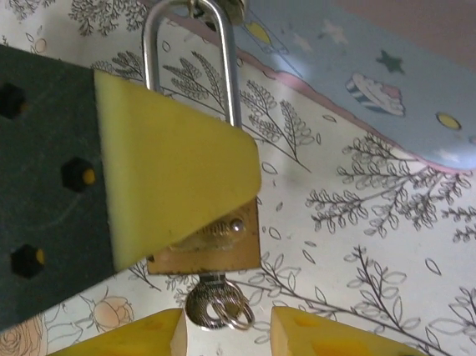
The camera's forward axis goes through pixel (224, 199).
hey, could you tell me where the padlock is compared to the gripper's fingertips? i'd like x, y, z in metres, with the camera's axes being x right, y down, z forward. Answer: (-0.002, -0.025, -0.011)
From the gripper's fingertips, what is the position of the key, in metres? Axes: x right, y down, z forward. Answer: (-0.003, -0.008, -0.006)
